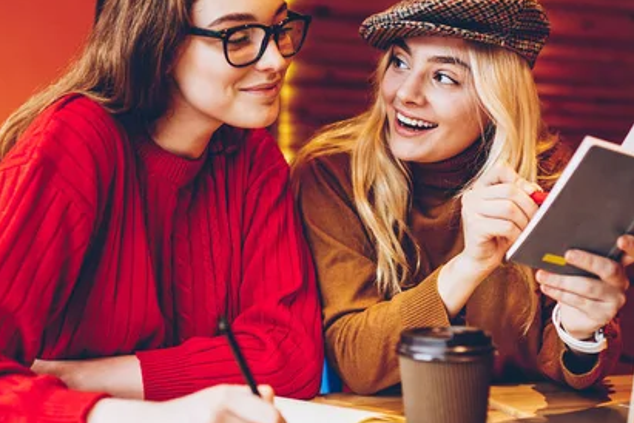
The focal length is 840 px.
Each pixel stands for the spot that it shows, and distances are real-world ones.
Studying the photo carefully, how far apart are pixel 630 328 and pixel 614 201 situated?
2.73 meters

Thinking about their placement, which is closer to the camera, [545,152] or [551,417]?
[551,417]

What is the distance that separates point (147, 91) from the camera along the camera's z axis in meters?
1.45

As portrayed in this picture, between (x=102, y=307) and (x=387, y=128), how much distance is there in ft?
2.34

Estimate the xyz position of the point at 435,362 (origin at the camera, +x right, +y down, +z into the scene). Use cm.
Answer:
(12, 16, 89)

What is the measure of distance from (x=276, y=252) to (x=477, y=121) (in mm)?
481

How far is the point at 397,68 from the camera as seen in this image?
67.5 inches

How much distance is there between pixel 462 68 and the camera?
1.64m

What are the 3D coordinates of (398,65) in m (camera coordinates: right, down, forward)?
(0.17, -0.30, 1.72)

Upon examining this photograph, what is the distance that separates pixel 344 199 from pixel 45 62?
5.03 ft

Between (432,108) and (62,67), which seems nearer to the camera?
(432,108)

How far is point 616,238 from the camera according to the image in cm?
112

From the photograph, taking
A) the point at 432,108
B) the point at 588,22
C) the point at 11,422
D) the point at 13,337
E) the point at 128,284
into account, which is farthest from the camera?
the point at 588,22

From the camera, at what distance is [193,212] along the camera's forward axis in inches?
61.5

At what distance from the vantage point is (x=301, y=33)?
159cm

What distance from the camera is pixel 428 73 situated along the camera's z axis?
165cm

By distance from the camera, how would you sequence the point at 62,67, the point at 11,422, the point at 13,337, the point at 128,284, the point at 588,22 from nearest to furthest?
the point at 11,422 → the point at 13,337 → the point at 128,284 → the point at 62,67 → the point at 588,22

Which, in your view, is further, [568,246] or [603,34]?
[603,34]

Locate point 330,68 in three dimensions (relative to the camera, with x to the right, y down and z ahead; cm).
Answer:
(6, -61, 358)

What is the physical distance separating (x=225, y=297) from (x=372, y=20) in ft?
2.00

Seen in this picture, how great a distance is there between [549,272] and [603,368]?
271 mm

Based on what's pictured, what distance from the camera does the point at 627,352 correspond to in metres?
3.55

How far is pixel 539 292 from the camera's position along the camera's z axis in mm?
1626
